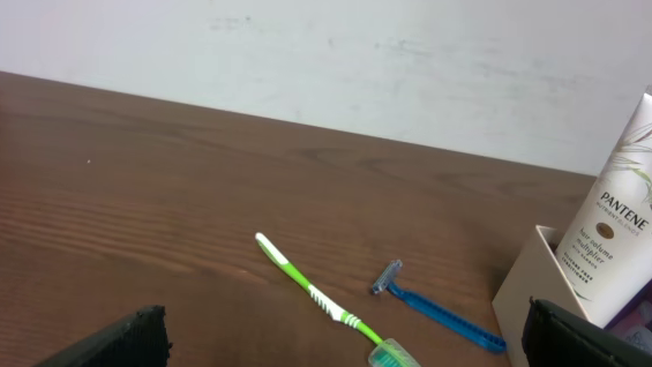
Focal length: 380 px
Q: Work out how far the point at <353, 195> is from the camera's viewpoint. Measure in cm. Number only.
A: 46
Q: Can you tell how far the point at <54, 171> is from the camera in cm? Number only.
A: 41
Q: distance camera the point at <229, 251>
Measure in cm. Number only.
A: 35
Q: Can you estimate how far the point at <615, 330> is from the point at <54, 171> in cm? Number only.
A: 54
Q: What's the straight distance from the point at <229, 251> over to the point at <349, 209> in cm? Number only.
A: 15
Q: Camera distance of the point at <615, 330> in cm? Number only.
A: 26
